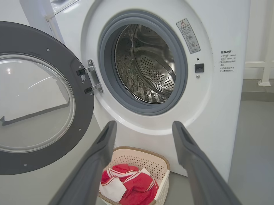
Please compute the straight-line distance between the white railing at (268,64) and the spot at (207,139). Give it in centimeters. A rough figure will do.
Around 81cm.

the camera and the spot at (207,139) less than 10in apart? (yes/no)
No.

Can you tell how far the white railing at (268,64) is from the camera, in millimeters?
Around 813mm.

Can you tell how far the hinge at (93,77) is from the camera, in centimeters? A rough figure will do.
Around 53cm.

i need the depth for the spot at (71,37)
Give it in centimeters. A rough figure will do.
Around 49cm.

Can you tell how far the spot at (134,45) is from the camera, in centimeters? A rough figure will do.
Around 71cm.

